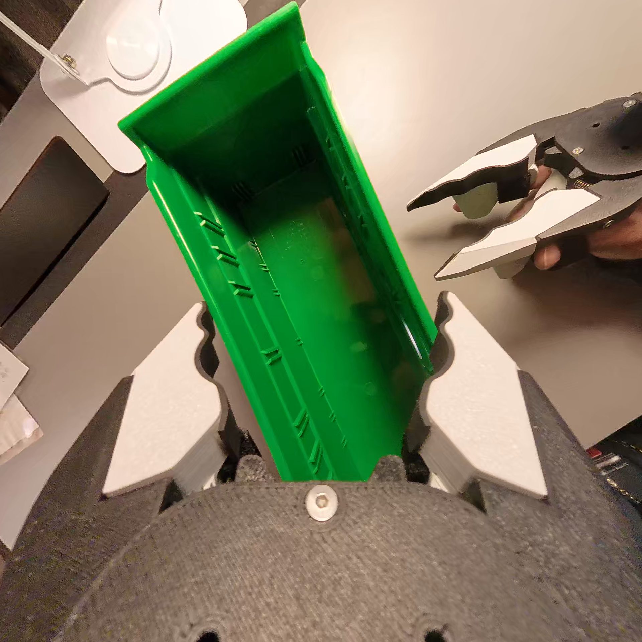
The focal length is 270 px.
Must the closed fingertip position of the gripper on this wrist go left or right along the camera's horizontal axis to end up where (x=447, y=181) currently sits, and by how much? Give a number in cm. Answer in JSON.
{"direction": "right", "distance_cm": 11.0}

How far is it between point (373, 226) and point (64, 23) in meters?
1.96

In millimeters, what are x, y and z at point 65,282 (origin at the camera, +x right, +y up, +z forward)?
(-337, 50, 355)

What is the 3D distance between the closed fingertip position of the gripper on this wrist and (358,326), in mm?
89

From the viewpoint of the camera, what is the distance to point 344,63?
28.4cm

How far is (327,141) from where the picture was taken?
173mm

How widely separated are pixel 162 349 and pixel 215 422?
0.129ft

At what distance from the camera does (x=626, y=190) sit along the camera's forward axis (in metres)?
0.16

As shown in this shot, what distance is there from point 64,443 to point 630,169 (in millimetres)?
655

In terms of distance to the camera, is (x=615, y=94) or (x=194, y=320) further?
(x=615, y=94)

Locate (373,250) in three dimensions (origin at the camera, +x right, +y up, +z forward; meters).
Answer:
(0.034, 0.047, 0.177)

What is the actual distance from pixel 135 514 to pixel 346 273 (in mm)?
204

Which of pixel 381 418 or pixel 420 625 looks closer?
pixel 420 625

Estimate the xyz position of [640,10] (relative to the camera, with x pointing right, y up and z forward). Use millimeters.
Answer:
(293, 285, 247)

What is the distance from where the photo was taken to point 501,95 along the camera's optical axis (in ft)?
0.89

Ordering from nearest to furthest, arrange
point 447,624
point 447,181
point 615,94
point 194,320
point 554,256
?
1. point 447,624
2. point 194,320
3. point 554,256
4. point 447,181
5. point 615,94

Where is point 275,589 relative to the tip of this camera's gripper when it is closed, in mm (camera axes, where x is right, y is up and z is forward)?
(-7, -57, -112)

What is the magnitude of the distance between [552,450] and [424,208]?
28.2 cm

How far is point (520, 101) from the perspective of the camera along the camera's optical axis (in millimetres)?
269

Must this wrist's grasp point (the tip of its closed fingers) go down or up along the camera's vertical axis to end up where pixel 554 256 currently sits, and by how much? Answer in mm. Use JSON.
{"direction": "up", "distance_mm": 28}

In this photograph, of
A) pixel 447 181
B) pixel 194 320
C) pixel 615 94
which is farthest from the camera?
pixel 615 94

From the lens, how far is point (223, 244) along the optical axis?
18.2cm

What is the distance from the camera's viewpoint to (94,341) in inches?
14.19

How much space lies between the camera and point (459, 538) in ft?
0.15

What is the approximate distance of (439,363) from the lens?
97 millimetres

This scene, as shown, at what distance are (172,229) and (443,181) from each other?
0.725 feet

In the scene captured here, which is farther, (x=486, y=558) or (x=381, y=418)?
(x=381, y=418)
